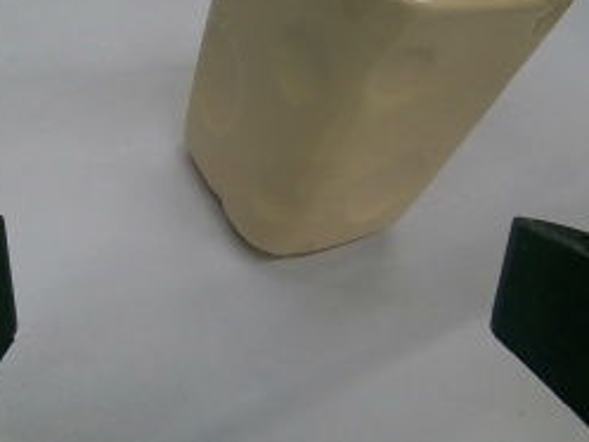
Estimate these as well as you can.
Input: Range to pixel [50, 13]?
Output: The estimated depth of pixel [50, 13] from the camera is 25.5cm.
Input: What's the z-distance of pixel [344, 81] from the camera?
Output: In camera coordinates, pixel [344, 81] has a depth of 14.0cm.
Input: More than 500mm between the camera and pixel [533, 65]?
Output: No.
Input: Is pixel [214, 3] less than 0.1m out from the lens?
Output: No.
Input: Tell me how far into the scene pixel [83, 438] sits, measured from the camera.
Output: Pixel [83, 438] is at a depth of 13.8cm.
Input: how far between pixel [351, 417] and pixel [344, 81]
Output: The segment joining pixel [351, 417] and pixel [344, 81] has a length of 10.7cm.
